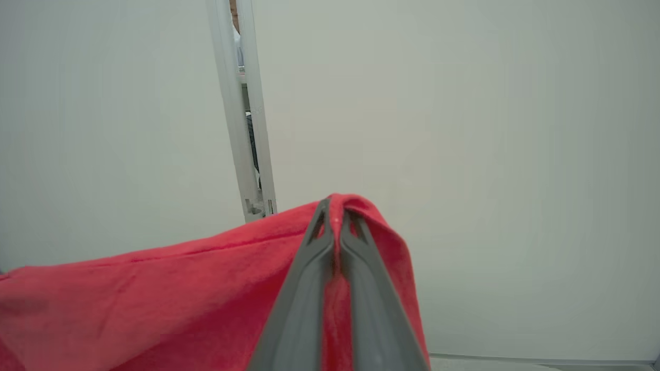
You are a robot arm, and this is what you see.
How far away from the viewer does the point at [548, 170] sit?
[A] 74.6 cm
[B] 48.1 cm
B
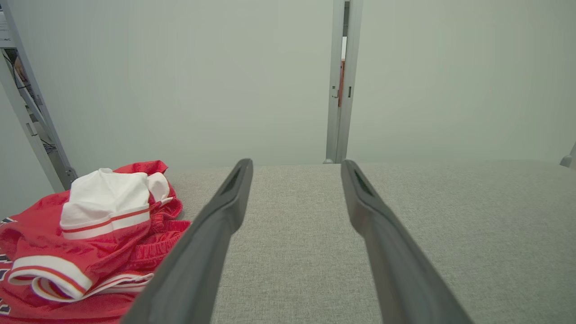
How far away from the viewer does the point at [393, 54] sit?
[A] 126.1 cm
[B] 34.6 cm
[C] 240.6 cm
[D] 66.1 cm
D
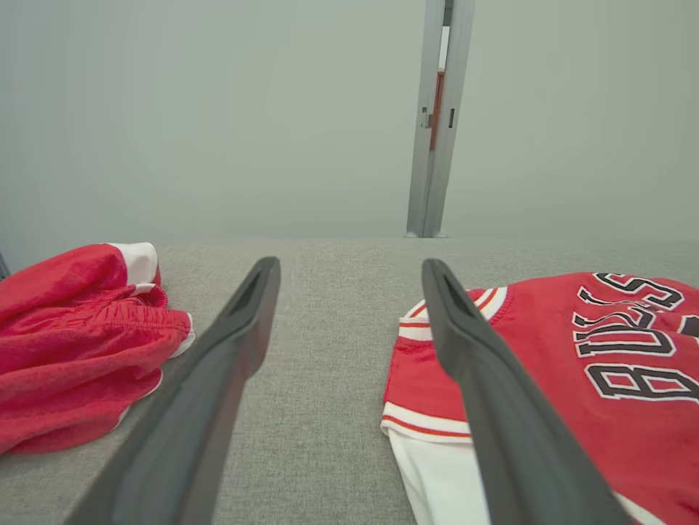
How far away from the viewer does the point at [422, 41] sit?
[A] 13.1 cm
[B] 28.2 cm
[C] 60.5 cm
C
